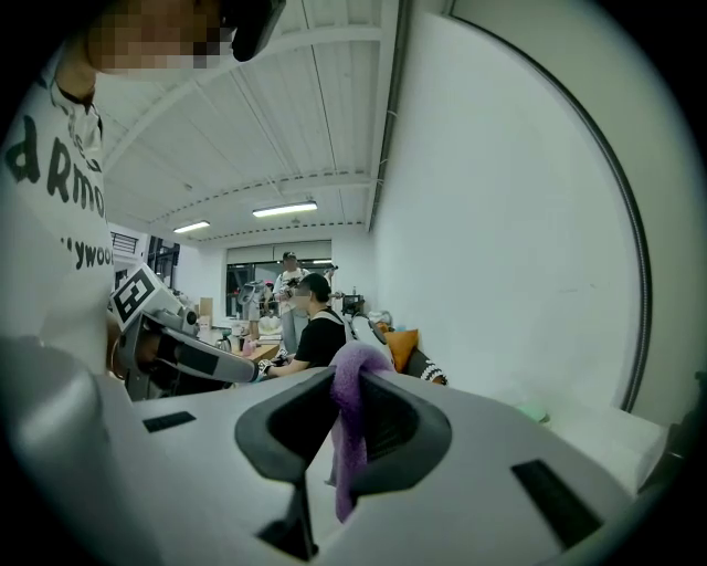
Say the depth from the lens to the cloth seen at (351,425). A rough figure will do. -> 0.09 metres
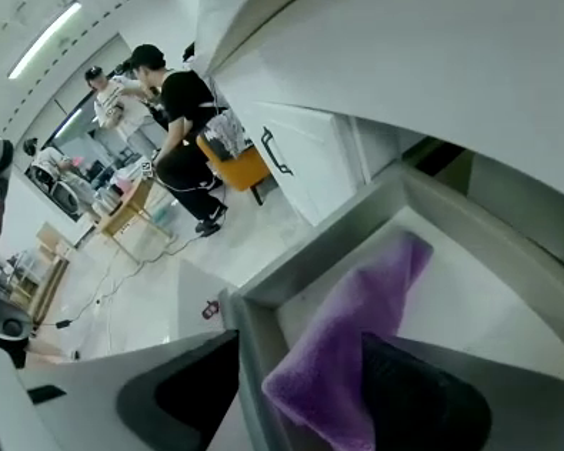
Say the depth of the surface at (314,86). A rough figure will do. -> 0.16 metres
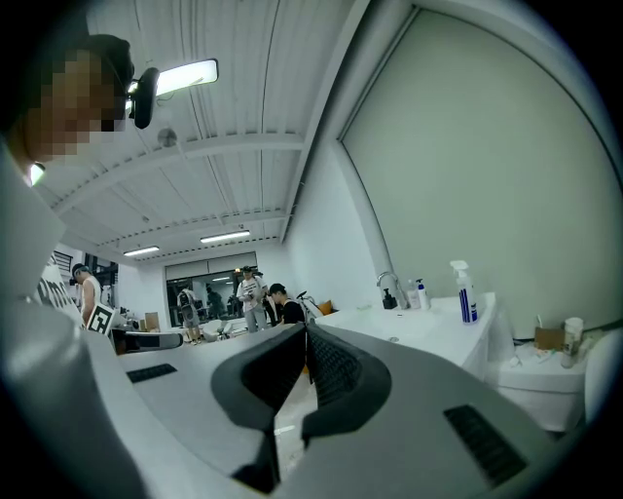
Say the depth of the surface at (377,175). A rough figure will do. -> 1.12 metres
